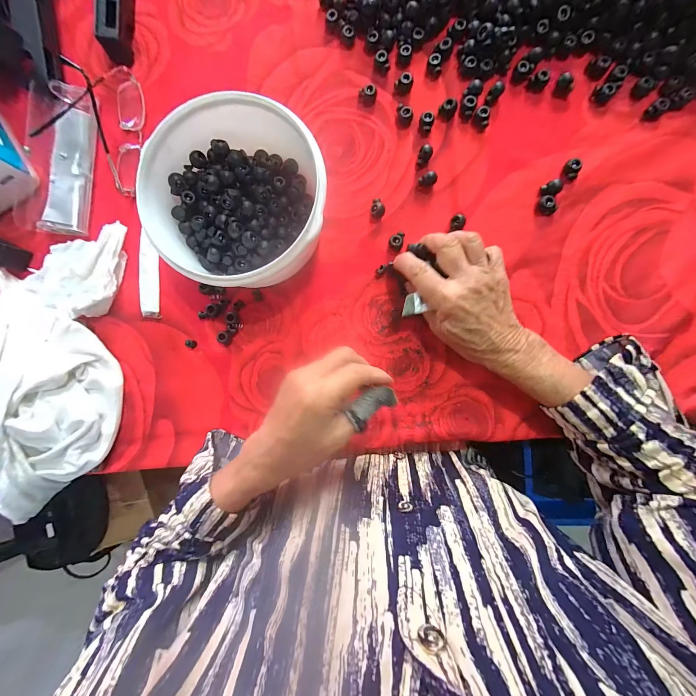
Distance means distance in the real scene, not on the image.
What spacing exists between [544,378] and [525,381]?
1.4 cm

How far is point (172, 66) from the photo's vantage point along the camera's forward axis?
13.08 inches

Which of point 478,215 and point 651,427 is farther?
point 478,215

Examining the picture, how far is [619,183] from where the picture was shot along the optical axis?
305 mm

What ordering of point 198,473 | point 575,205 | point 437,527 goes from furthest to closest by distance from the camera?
point 575,205 > point 198,473 > point 437,527

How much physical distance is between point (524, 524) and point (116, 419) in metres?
0.40

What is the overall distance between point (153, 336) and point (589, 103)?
52.1 cm

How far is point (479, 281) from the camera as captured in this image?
264 mm

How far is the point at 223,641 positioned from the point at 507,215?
42.7 cm

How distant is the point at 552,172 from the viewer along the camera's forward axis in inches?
12.28

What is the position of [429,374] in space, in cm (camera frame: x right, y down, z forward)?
(8.6, 2.8, 31.9)

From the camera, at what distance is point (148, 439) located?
33.4cm

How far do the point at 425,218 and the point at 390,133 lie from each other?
98mm

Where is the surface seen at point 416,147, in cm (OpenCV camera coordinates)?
(7.3, -21.3, 32.3)

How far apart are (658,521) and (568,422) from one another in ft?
0.26

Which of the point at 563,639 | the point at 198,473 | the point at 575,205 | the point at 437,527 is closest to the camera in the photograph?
the point at 563,639

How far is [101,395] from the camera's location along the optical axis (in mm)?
320

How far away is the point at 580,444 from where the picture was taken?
268 millimetres

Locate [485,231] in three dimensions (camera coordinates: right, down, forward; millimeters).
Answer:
(143, -122, 315)

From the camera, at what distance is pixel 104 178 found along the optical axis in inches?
13.56

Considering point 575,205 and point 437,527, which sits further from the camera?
point 575,205

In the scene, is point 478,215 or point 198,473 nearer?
point 198,473

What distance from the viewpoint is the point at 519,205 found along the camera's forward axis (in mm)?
315
